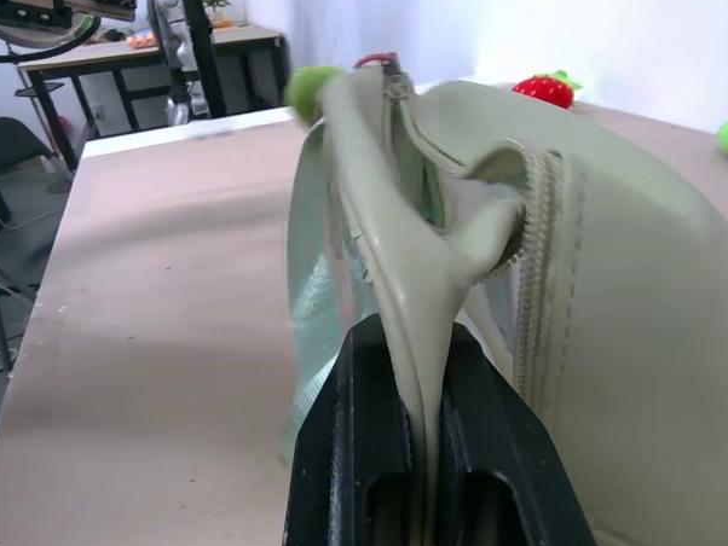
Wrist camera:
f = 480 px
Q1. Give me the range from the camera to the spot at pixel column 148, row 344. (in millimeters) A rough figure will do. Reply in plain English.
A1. Its depth is about 317 mm.

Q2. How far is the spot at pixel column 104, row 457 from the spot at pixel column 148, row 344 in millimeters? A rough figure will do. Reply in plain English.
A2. About 92 mm, straight-line.

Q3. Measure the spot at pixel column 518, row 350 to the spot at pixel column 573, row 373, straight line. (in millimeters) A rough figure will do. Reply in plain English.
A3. Around 11 mm, point to point.

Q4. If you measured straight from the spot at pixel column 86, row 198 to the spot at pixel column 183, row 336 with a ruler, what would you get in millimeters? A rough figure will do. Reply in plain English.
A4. That's roughly 340 mm.

